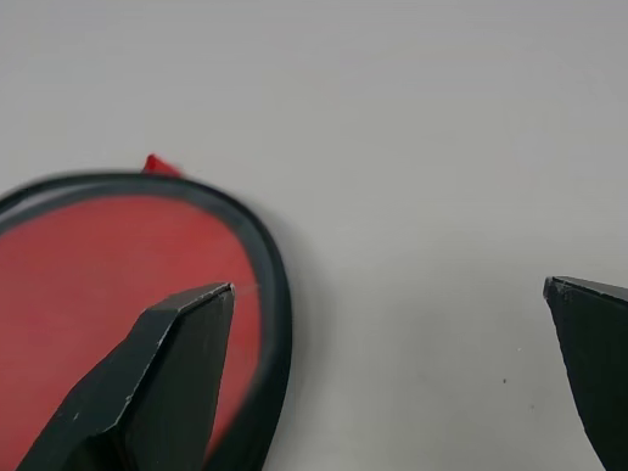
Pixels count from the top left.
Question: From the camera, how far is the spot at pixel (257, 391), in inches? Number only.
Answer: 6.2

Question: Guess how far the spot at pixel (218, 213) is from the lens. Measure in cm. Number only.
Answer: 21.3

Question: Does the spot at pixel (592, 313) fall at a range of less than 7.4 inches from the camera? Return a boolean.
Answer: True

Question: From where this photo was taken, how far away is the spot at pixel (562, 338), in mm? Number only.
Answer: 94

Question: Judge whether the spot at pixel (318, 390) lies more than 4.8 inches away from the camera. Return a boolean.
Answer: True

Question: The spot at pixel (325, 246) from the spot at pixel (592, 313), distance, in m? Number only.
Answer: 0.124

